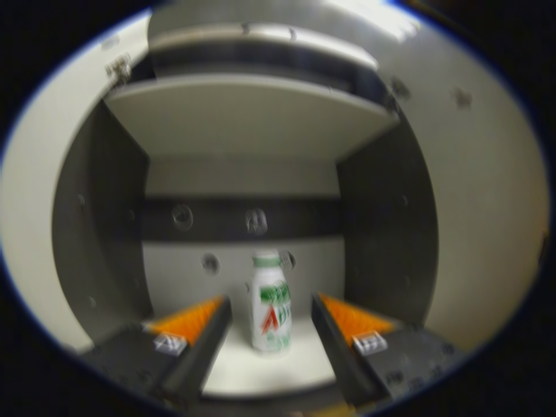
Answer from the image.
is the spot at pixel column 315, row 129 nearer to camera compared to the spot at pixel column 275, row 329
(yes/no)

no

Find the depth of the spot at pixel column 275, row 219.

The camera is 16.4 inches from the spot at pixel column 275, row 219.

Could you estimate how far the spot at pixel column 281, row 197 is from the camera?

Depth: 16.9 inches.

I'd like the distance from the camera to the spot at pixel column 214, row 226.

Roughly 15.0 inches from the viewpoint.

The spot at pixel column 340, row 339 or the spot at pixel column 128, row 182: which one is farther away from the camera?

That's the spot at pixel column 128, row 182.

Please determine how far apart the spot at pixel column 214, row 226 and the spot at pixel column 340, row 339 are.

About 13.9 inches, straight-line.

